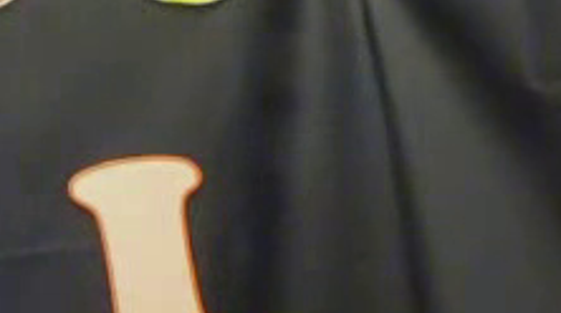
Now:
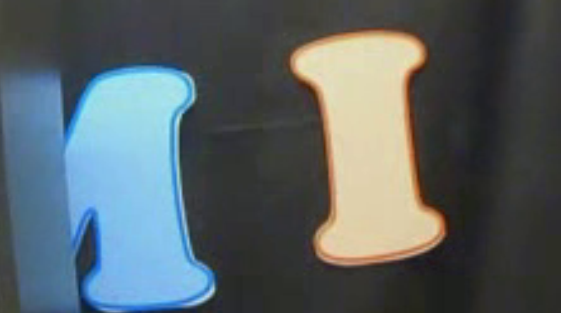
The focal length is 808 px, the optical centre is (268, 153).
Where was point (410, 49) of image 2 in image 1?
[187, 172]
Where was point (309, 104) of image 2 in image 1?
[88, 228]
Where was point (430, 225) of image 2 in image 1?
out of view
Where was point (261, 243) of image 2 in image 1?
out of view
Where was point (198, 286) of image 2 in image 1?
out of view
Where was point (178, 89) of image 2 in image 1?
out of view
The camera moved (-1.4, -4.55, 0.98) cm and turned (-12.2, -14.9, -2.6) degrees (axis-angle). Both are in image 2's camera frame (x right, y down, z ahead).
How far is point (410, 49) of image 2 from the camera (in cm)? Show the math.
Match in image 1: (187, 172)
Lens distortion: too large to triangulate
Estimated depth ~ 96.7 cm
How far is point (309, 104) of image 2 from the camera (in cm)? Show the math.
Match in image 1: (88, 228)
Lens distortion: too large to triangulate
Estimated depth ~ 94.3 cm
